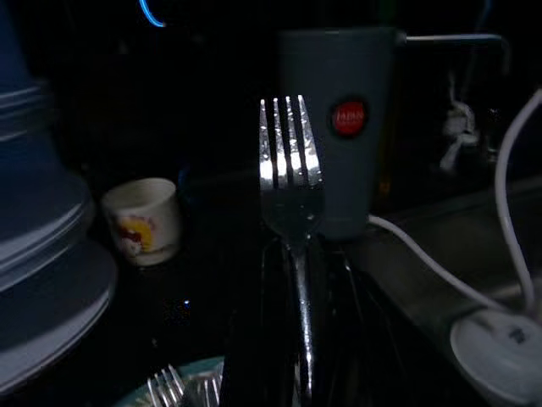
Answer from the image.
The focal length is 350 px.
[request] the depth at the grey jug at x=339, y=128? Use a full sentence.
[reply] Along the camera's viewing axis, the grey jug at x=339, y=128 is 37.9 centimetres out.
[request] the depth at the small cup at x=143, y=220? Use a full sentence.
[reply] Along the camera's viewing axis, the small cup at x=143, y=220 is 39.7 centimetres out.
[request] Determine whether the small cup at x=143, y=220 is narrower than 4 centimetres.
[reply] No.
